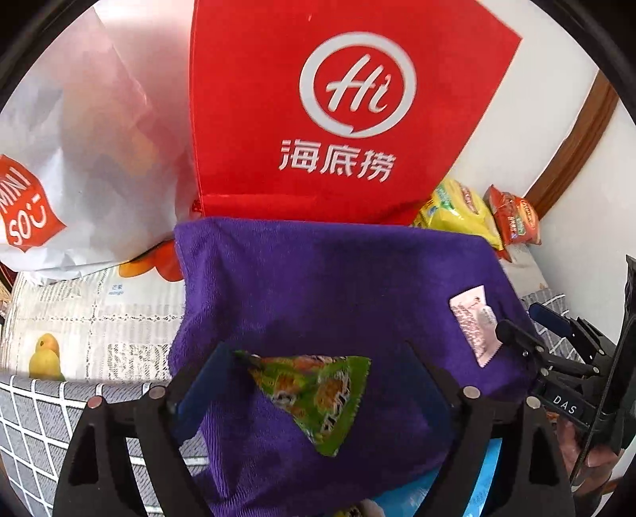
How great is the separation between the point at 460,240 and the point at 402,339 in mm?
150

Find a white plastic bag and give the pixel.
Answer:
[80,159]

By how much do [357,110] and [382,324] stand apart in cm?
17.2

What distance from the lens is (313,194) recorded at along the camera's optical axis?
202mm

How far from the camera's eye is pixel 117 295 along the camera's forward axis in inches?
6.45

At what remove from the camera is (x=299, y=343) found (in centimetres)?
17.7

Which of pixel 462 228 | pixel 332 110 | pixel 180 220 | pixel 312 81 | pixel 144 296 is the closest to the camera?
pixel 312 81

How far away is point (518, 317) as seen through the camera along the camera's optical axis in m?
0.213

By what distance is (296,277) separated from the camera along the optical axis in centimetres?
20.6

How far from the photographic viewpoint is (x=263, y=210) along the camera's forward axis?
0.203 metres

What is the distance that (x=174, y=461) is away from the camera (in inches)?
1.62

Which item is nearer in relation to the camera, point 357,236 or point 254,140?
point 254,140

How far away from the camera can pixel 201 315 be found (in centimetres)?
13.9

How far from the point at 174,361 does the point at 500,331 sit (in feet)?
0.763

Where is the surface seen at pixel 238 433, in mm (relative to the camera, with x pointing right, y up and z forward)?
(-44, -92, 117)

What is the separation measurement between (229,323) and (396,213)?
0.187 m

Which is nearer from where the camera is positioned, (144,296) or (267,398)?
(267,398)

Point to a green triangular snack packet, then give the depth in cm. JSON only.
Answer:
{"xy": [314, 394], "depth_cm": 12.3}

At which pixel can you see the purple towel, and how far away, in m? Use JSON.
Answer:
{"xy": [318, 278], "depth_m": 0.211}

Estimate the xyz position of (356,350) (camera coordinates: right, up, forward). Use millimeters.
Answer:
(33, -58, 184)
